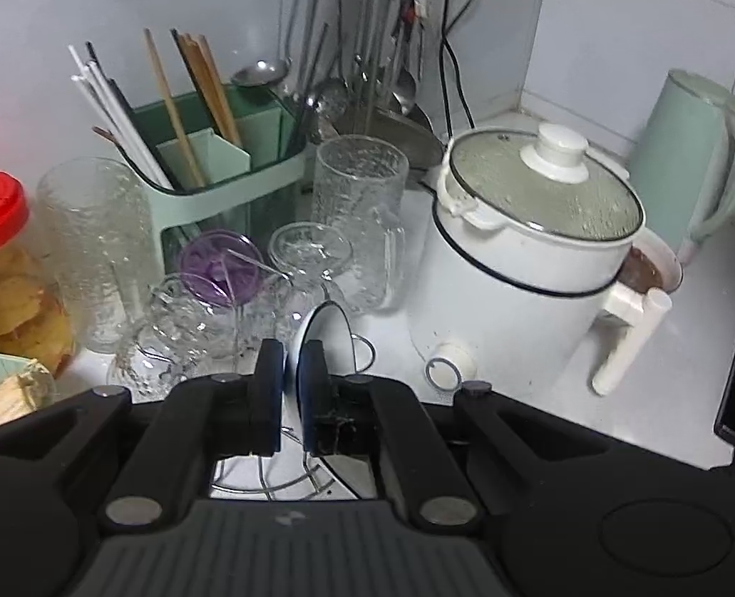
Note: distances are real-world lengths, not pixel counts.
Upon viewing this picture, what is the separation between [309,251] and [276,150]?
165mm

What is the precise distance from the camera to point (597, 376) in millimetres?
462

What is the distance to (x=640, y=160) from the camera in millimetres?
647

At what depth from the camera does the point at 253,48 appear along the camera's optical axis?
0.485 metres

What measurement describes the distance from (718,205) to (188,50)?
2.110 feet

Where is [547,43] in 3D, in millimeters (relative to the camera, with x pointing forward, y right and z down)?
(901, 358, -467)

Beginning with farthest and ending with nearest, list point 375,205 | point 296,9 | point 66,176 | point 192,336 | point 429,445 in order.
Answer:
point 296,9 → point 375,205 → point 66,176 → point 192,336 → point 429,445

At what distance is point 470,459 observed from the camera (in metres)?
0.092

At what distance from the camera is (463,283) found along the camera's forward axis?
0.403 m

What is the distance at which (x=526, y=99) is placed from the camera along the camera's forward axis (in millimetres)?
989

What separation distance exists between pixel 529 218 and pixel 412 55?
0.289 m

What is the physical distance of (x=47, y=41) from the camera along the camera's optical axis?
0.328 meters

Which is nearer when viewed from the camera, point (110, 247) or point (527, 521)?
point (527, 521)

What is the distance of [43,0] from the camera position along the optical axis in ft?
0.999

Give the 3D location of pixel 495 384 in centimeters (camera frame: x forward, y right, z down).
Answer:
(44.5, 10.9, 7.4)

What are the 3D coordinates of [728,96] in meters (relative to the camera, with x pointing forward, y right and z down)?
(0.530, 0.468, -0.230)

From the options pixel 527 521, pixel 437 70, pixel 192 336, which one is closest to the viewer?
pixel 527 521

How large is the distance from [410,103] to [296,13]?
16.2 cm

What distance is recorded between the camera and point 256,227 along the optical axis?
468 millimetres

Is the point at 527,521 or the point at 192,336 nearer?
the point at 527,521

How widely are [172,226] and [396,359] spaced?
227 mm

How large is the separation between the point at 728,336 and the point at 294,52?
617 mm
